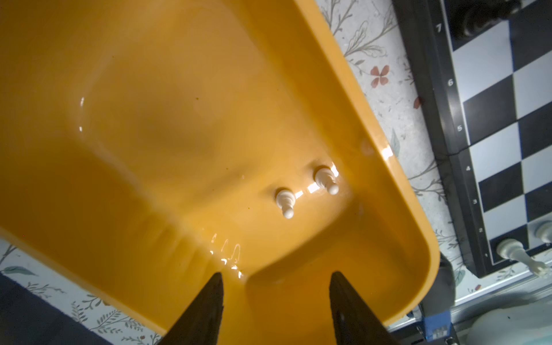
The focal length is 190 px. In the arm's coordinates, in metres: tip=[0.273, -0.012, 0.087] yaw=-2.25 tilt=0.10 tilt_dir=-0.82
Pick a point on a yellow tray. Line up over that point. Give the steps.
Yellow tray: at (173, 108)
Where the gripper would land: (273, 204)
Gap right in the picture ≈ -0.068 m
Gap up in the picture ≈ 0.073 m
Picture right, in the arm's axes = (cos(yaw), sin(yaw)) = (cos(-2.25), sin(-2.25)) = (-0.628, -0.778)
Picture up, in the arm's axes = (-sin(yaw), cos(yaw)) = (0.778, -0.628)
Move = gap right × picture right + gap up × picture up = -0.068 × (-0.628, -0.778) + 0.073 × (0.778, -0.628) = (0.099, 0.007) m
Goal = tip + move = (0.273, -0.012) + (0.099, 0.007) = (0.372, -0.005) m
Distance to move = √(0.099² + 0.007²) = 0.099 m
Lined up to begin with (within 0.02 m)? 0.099 ≥ 0.02, so no
